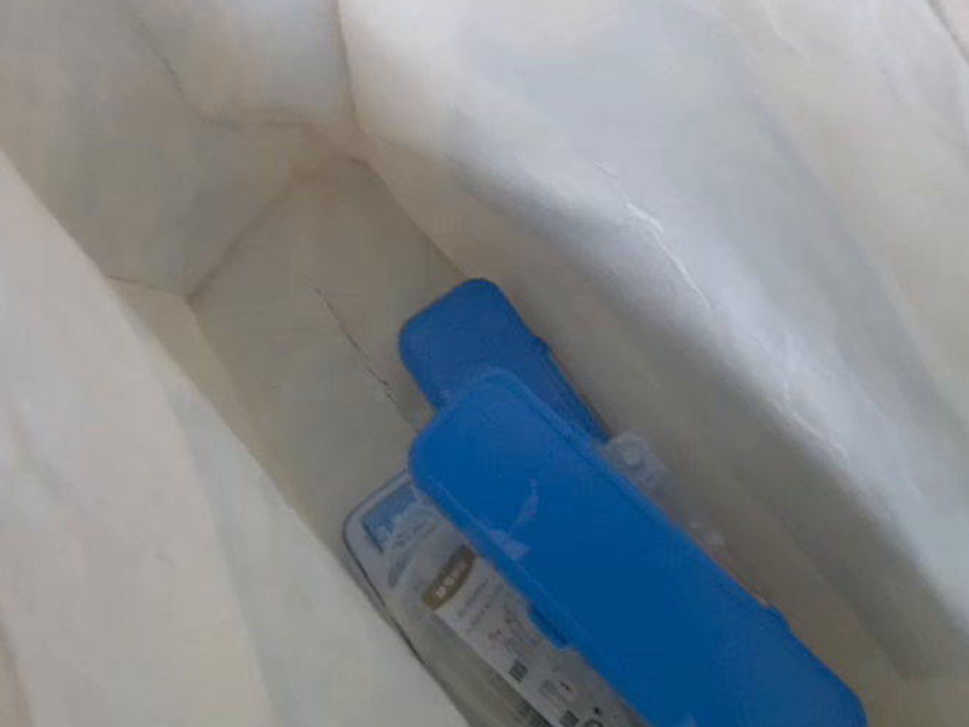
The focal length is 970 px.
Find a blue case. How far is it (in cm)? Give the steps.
Position in the image: (641, 605)
Endpoints: (578, 649), (688, 537)
Span in pixels = √((688 - 578)² + (649 - 537)²) = 157 px
Actual span ≈ 4.9 cm
Distance from the camera = focal length × actual span / span in pixels = 970 × 4.9 / 157 = 30.3 cm
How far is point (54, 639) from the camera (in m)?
0.16
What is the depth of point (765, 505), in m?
0.34
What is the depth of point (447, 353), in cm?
39.5
